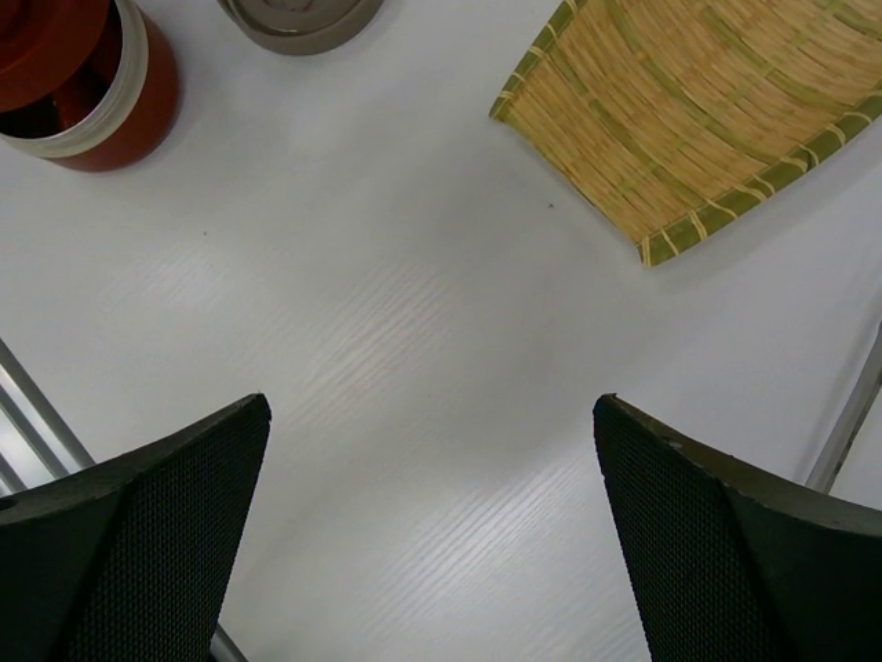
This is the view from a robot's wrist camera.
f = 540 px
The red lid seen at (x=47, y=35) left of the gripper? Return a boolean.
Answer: True
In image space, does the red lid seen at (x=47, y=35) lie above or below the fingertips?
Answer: Above.
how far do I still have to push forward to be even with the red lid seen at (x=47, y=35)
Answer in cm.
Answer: 20.7 centimeters.
